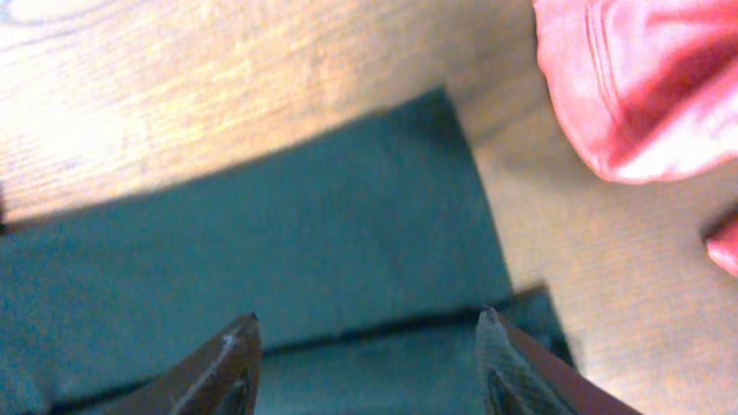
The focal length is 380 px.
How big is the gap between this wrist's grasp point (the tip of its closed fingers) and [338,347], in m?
0.15

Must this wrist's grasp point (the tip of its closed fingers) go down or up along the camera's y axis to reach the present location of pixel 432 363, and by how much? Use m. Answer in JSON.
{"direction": "down", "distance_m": 0.058}

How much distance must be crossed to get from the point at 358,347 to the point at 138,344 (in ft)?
0.55

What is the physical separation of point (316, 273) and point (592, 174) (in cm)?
17.0

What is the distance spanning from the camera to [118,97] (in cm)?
28.5

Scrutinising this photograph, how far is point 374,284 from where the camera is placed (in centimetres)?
23.0

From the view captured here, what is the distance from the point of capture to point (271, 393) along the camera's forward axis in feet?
0.80

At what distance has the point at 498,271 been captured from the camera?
0.695 ft

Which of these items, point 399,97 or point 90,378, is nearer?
point 399,97

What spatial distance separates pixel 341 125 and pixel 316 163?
0.03m

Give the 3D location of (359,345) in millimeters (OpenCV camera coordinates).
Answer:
(-4, 86, 230)

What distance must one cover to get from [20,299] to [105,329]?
90 millimetres

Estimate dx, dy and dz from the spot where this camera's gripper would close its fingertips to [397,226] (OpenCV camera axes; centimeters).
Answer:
(1.9, -2.2, 13.2)

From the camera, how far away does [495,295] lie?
212mm

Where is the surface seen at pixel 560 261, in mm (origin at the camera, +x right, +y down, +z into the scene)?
(107, 30, 204)

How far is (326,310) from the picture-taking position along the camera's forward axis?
23.7 centimetres

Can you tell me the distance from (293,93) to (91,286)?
0.707 ft

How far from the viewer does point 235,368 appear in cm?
7.7

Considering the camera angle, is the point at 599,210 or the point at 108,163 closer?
the point at 599,210

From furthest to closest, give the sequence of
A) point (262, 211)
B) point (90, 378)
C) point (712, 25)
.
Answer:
point (90, 378) → point (262, 211) → point (712, 25)

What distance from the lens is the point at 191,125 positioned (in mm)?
267

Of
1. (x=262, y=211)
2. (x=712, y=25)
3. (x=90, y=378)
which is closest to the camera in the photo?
(x=712, y=25)

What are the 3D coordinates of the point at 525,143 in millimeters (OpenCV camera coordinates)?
(90, -35, 210)

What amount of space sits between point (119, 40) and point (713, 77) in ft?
1.23

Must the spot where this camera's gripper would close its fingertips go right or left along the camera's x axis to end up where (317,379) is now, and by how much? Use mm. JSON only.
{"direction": "left", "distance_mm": 30}

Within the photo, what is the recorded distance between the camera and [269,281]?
24.7 centimetres

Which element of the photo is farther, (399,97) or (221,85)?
(221,85)
